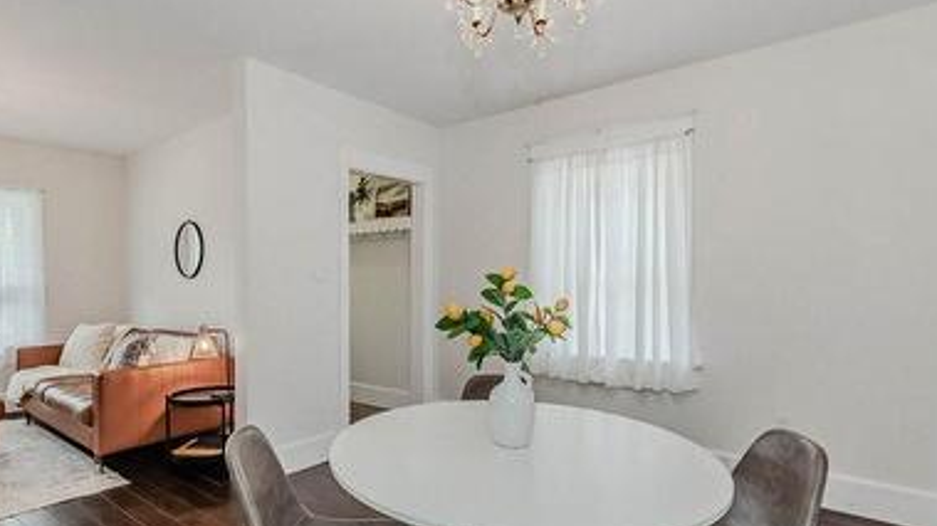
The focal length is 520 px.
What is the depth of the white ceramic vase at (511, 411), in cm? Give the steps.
Edge pixels: (511, 363), (511, 449)
Physical size ≈ 26.3 cm
Size in pixels = 449 − 363 = 86 px
Distance = focal length × physical size / size in pixels = 520 × 26.3 / 86 = 159.0 cm
